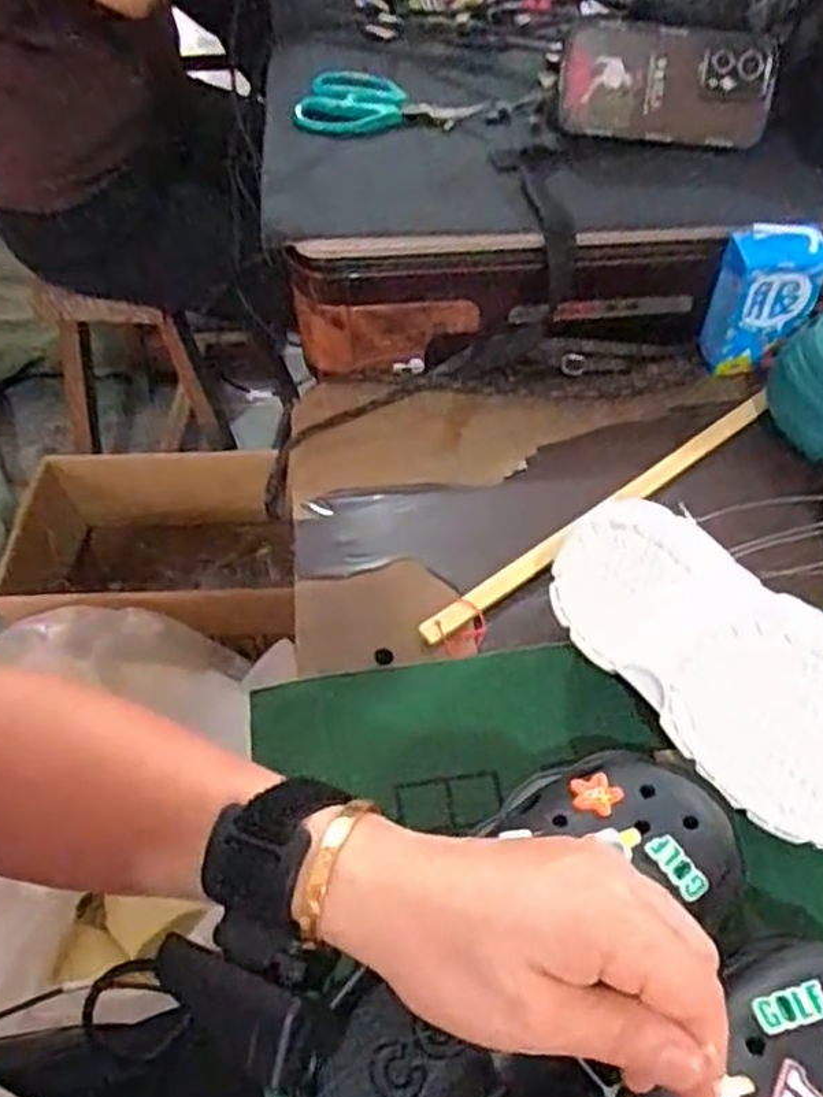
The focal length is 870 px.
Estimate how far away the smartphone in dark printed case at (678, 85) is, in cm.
67.4
